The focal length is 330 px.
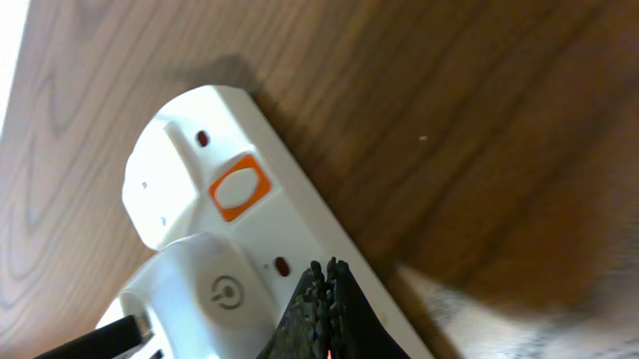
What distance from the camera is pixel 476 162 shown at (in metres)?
0.09

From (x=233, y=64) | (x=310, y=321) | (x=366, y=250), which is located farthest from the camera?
(x=233, y=64)

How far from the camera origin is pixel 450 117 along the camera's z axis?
0.10 m

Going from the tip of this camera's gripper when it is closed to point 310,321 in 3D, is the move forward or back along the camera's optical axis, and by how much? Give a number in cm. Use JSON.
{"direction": "back", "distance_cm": 2.6}

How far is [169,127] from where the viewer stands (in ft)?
0.41

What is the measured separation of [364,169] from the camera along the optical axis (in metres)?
0.11

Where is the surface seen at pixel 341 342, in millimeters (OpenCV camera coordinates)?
(5, 31, 61)

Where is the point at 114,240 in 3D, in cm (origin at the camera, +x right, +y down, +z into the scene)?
(-14.2, 4.4, 22.5)

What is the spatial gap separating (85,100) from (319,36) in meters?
0.20

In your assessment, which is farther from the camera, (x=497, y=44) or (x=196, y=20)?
(x=196, y=20)

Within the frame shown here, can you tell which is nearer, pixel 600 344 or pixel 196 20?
pixel 600 344

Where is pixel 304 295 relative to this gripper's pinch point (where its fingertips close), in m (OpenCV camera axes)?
(-0.003, -0.006, -0.015)

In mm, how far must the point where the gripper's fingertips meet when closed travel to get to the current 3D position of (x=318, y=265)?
10

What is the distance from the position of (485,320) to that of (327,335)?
61mm

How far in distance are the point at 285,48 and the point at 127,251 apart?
0.18 m

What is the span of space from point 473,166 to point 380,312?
0.05 meters

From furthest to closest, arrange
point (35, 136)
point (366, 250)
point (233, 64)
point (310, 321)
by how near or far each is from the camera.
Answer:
point (35, 136), point (233, 64), point (366, 250), point (310, 321)

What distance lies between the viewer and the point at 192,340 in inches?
3.18

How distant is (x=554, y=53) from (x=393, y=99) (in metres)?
0.04

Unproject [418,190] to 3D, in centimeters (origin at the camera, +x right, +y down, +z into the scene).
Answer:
(3.3, 0.4, 10.4)

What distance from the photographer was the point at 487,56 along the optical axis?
0.295 ft

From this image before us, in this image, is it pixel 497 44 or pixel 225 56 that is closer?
pixel 497 44

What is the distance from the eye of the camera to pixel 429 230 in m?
0.10

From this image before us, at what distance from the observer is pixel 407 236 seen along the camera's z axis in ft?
0.35

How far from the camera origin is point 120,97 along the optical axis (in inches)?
7.85

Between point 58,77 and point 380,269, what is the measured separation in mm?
281

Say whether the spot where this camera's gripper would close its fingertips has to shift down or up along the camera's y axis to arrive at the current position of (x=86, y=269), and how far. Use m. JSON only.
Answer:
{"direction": "down", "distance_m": 0.039}
